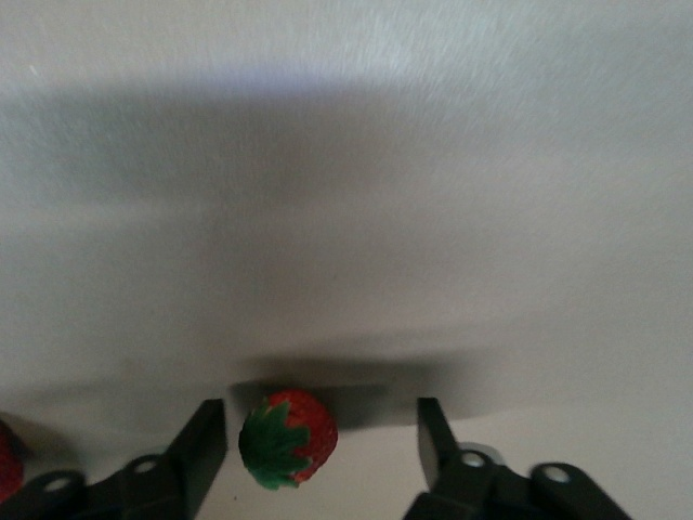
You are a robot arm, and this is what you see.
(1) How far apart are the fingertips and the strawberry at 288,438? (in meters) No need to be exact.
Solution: 0.03
